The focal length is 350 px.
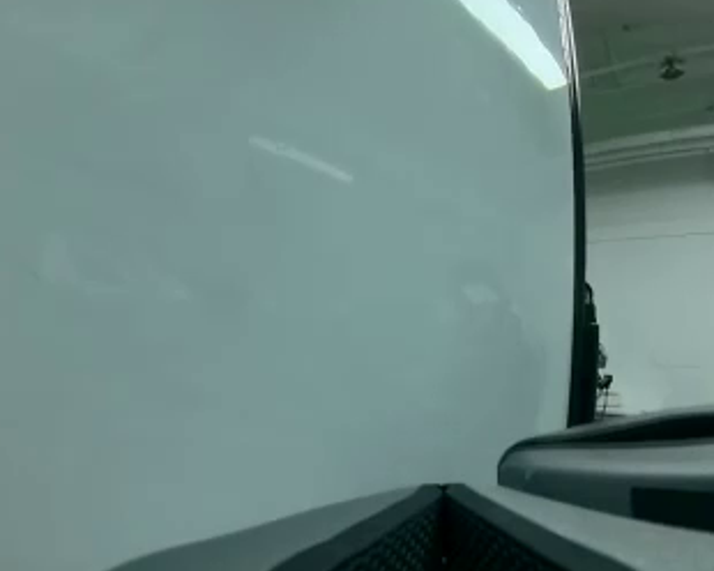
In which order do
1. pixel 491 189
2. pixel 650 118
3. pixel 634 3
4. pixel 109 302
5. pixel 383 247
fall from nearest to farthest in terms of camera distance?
1. pixel 109 302
2. pixel 383 247
3. pixel 491 189
4. pixel 634 3
5. pixel 650 118

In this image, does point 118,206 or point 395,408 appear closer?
point 118,206

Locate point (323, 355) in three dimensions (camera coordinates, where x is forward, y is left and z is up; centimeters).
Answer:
(12.9, 1.3, -2.6)

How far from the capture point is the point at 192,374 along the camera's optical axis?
105 millimetres

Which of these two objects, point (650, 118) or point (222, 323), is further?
point (650, 118)

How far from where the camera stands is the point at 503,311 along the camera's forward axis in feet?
0.627

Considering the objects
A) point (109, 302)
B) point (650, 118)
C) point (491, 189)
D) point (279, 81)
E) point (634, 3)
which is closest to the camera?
point (109, 302)

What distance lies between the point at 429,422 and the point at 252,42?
17.6 centimetres

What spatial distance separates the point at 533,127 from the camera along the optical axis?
0.214 metres

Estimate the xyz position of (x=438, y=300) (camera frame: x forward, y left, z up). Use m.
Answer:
(0.162, -0.039, -0.007)

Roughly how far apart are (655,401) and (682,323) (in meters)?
0.639

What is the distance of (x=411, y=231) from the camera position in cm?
15.4

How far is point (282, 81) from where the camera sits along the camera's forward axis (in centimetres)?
11.9

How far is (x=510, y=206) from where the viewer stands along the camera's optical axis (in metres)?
0.196

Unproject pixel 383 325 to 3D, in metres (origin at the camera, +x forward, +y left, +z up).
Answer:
(0.145, -0.011, -0.017)

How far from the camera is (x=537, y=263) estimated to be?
213mm

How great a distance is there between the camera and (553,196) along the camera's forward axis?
22.7 centimetres

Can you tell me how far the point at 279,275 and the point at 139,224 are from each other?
1.83 inches

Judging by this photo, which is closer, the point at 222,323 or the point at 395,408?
the point at 222,323

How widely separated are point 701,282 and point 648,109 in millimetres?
1499

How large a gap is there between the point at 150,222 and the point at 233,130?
0.040m

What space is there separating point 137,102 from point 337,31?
0.276 ft

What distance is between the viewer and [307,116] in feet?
0.411
